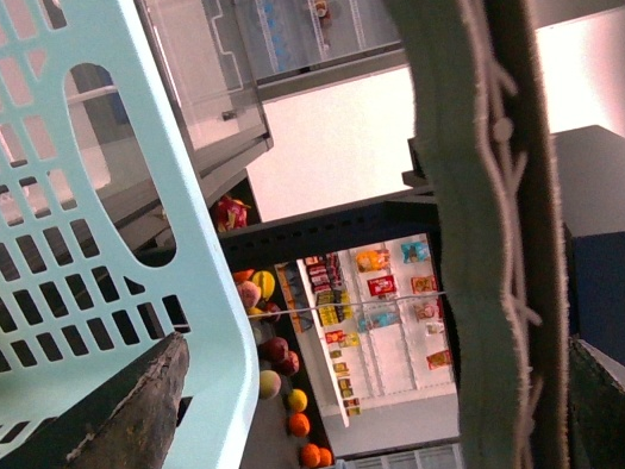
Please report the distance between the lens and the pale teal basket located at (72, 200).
That's 28.2 centimetres.
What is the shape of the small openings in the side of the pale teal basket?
The small openings are rounded rectangles.
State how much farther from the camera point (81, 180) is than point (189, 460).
Point (81, 180) sits 3.8 centimetres further back.
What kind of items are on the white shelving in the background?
Colourful packaged goods.
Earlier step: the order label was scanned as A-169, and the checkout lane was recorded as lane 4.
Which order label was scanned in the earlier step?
The order label scanned was A-169.
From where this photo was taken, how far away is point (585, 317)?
Somewhere near 29.1 centimetres.
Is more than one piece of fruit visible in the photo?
Yes, several pieces are visible.
